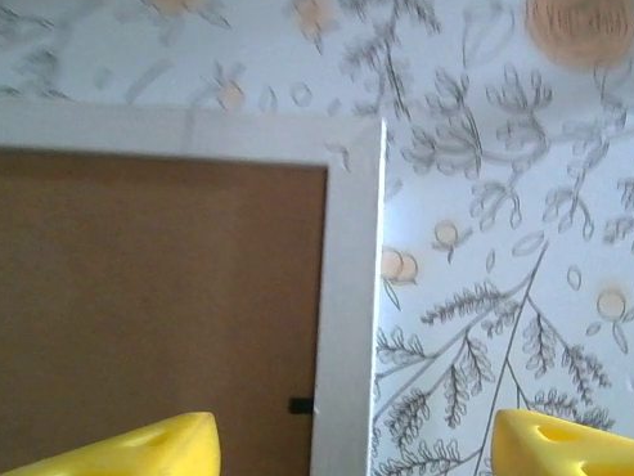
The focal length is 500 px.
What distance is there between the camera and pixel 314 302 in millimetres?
151

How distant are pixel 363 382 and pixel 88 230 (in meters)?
0.096

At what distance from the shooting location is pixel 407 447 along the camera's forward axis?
0.143 metres

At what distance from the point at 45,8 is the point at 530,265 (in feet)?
0.588

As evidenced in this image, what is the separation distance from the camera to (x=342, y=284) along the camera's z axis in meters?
0.152

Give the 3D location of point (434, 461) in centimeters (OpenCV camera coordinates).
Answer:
(3.4, 6.5, 14.2)

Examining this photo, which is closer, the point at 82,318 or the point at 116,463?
the point at 116,463

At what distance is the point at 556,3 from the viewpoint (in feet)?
0.550

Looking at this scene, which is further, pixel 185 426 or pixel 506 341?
pixel 506 341

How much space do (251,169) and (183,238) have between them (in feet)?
0.098

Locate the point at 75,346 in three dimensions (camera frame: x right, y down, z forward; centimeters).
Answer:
(-7.1, 3.2, 15.1)

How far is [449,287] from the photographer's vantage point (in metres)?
0.151

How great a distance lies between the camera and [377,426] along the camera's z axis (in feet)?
0.474

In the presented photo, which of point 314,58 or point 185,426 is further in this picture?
point 314,58

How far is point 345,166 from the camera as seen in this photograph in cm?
15.9

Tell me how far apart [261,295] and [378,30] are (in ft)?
0.314

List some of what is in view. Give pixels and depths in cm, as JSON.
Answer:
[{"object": "brown backing board", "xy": [124, 302], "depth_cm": 15.3}, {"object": "flowery tabletop", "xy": [534, 264], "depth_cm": 15.2}]

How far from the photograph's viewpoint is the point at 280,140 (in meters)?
0.161
